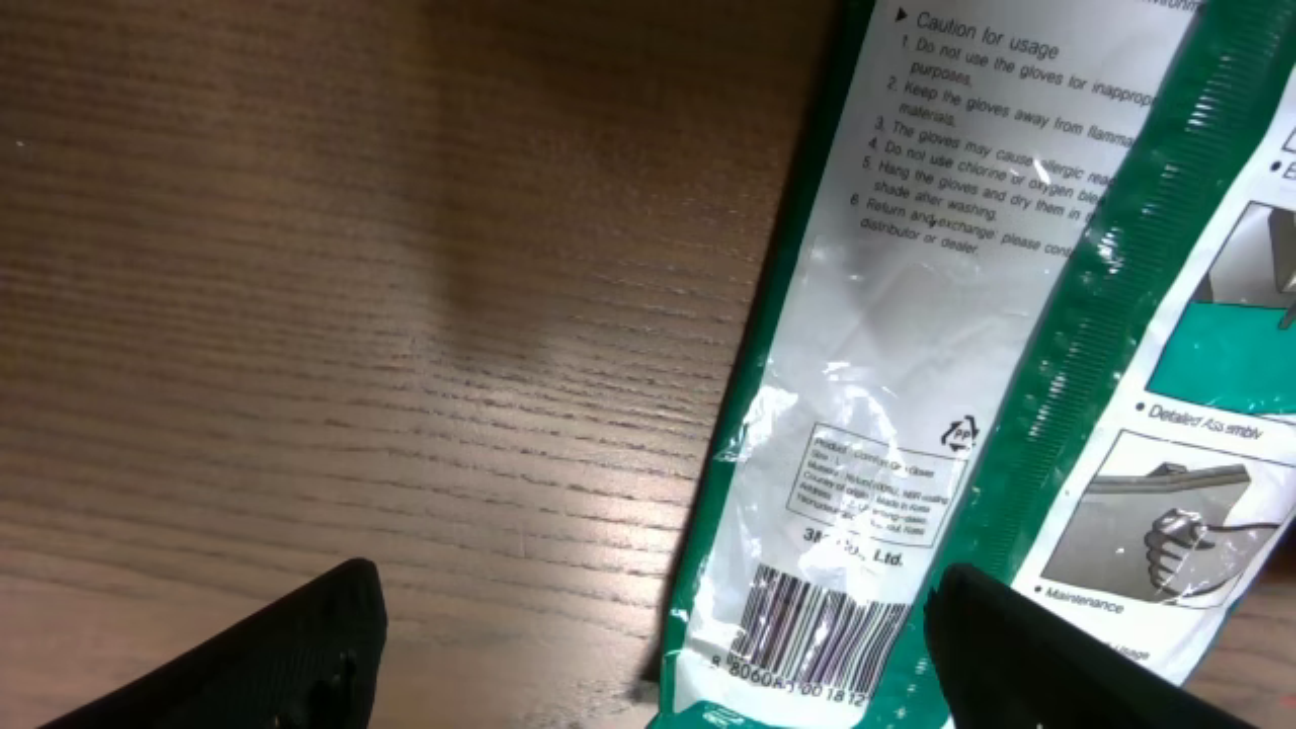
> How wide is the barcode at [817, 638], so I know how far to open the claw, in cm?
3.4cm
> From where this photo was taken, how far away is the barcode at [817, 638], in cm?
15.2cm
